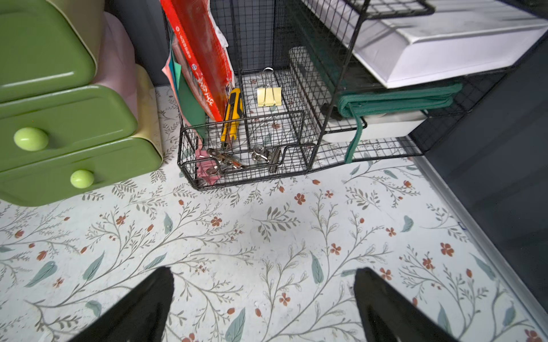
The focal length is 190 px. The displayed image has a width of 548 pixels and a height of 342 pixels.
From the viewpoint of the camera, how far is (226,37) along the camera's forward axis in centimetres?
41.8

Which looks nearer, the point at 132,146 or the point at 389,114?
the point at 132,146

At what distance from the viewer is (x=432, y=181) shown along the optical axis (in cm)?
32.0

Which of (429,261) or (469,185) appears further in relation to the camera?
(469,185)

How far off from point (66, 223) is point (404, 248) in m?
0.48

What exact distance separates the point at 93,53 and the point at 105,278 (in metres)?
0.24

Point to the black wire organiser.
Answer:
(246,148)

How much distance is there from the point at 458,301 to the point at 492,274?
0.214 ft

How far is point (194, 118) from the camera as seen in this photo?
31.6 centimetres

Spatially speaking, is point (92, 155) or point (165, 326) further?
point (92, 155)

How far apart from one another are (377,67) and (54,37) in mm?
292

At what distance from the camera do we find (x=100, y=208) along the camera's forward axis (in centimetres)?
28.9

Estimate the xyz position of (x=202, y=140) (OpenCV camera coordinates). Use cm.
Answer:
(-10.5, -4.2, 32.1)

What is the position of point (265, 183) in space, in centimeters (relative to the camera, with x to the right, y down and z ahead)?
(-0.1, 2.5, 31.3)

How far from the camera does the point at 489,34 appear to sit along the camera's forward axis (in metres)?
0.19

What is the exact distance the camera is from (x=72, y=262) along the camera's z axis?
0.820 feet

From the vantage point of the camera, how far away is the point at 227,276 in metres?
0.24

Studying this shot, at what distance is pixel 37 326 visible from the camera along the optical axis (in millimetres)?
215
